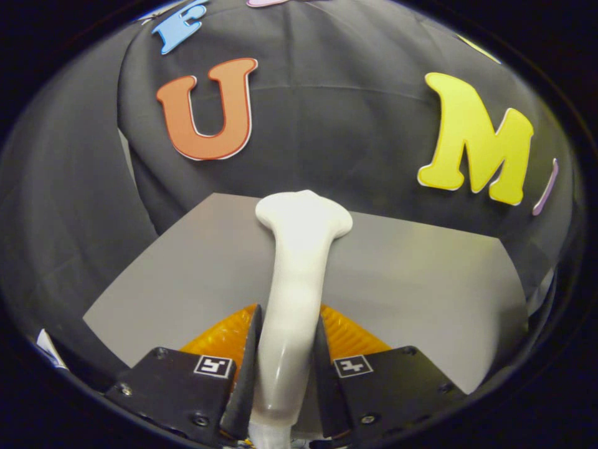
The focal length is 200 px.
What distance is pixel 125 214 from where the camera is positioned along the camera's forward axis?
0.431 m

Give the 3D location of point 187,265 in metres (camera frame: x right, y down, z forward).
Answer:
(-0.097, 0.041, 0.151)

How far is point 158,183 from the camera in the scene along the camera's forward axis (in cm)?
49.6

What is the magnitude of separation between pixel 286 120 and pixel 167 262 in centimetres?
37.8

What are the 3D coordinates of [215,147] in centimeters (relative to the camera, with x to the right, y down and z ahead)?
(-20.3, -22.0, 43.1)

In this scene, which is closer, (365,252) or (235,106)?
(365,252)

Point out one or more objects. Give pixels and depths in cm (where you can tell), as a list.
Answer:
- steamer (295, 274)
- black wall cloth (332, 125): 36.3 cm
- grey worktop (413, 280): 14.6 cm

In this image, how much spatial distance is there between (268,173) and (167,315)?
0.422 meters

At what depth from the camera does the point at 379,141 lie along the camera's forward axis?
0.363m

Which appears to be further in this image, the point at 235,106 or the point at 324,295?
the point at 235,106

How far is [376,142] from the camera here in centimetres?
36.6

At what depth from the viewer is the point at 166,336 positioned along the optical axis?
93 millimetres

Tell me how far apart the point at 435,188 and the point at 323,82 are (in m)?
0.357

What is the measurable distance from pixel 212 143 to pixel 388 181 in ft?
1.409

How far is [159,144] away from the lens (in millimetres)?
408

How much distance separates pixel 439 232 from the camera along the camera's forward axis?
202mm

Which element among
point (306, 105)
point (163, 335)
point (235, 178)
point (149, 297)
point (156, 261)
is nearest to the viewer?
point (163, 335)

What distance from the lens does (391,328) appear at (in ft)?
0.367
